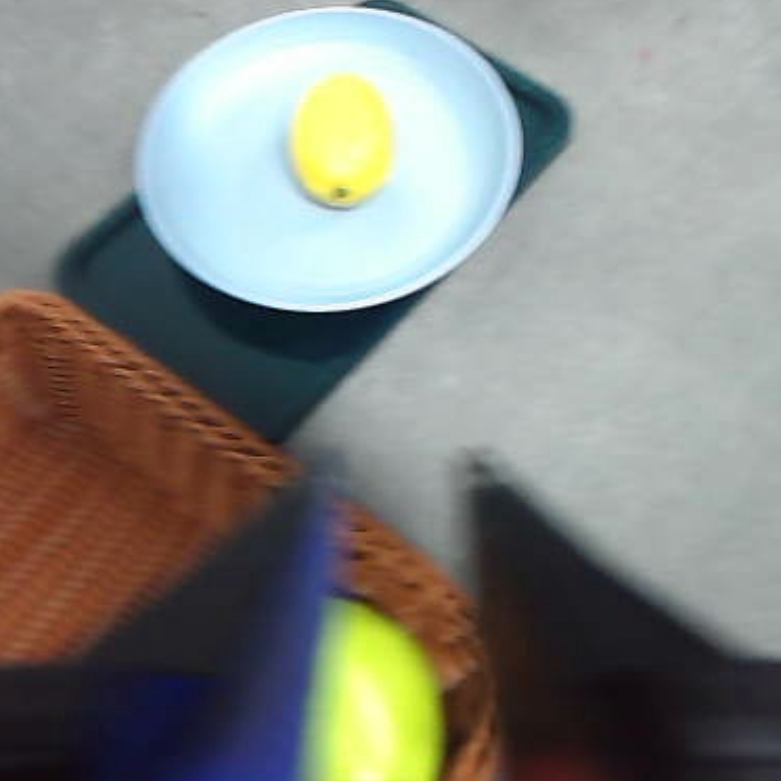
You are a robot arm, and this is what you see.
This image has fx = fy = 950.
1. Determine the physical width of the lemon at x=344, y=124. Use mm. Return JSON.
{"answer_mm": 53}
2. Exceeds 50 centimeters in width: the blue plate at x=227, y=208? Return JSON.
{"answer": false}
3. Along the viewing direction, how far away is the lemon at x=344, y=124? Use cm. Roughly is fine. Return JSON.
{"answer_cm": 49}
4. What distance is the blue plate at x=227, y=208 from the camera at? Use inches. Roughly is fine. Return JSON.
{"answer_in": 21}
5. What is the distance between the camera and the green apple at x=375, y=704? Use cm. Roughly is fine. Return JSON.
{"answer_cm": 32}
